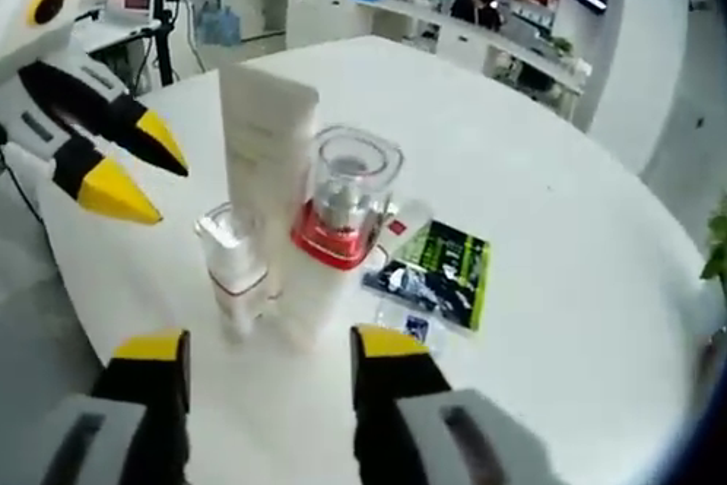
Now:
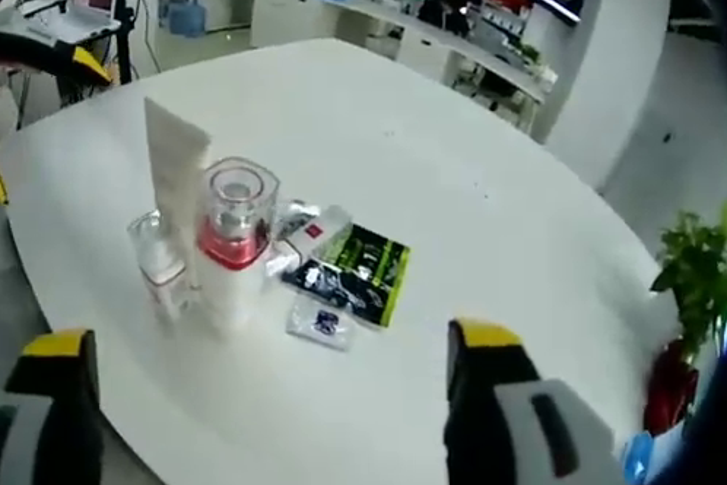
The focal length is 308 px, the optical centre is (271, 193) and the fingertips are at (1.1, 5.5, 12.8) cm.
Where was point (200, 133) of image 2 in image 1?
[304, 91]
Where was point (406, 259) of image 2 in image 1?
[487, 255]
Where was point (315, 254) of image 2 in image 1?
[397, 254]
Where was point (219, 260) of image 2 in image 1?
[321, 257]
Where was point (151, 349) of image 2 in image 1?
[215, 371]
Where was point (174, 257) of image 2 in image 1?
[255, 260]
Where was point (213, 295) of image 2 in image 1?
[301, 303]
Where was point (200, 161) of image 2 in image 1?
[302, 128]
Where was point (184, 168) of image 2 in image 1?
[278, 141]
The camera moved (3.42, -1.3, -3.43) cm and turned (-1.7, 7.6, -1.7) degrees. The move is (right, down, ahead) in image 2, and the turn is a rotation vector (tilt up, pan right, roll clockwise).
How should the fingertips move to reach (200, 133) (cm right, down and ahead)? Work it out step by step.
In image 1: (304, 91)
Lens distortion: small
With the camera's turn undone = (304, 91) rotated by (1.7, -7.6, 1.7) degrees = (266, 82)
Shift in x = 266 − 200 = 66 px
Pixels from centre = 266 − 271 = -5 px
Depth = (focal length × move right − pixels from centre × move ahead) ÷ shift = (308 × 3.42 − (-5) × (-3.43)) ÷ 66 = (1053.36 − 17.15) ÷ 66 = 1036.21 ÷ 66 = 15.7 cm
Right of the camera = (x − centre x) × depth ÷ focal length = (200 − 271) × 15.7 ÷ 308 = -3.6 cm
Down from the camera = (y − centre y) × depth ÷ focal length = (133 − 193) × 15.7 ÷ 308 = -3.1 cm
From the fingertips = (right, down, depth) − fingertips = (-3.6, -3.1, 15.7) − (1.1, 5.5, 12.8) = (-4.7, -8.6, 2.9) cm
Would closing now pinch that exact spot? no
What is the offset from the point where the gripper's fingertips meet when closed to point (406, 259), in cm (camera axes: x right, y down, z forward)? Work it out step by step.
In image 1: (487, 255)
Lens distortion: too large to triangulate
Depth ≈ 33.3 cm
Right of the camera ≈ 15.9 cm
Down from the camera ≈ 7.8 cm
From the fingertips = (right, down, depth) − fingertips = (15.9, 7.8, 33.3) − (1.1, 5.5, 12.8) = (14.8, 2.3, 20.5) cm
Would closing now pinch that exact spot? no
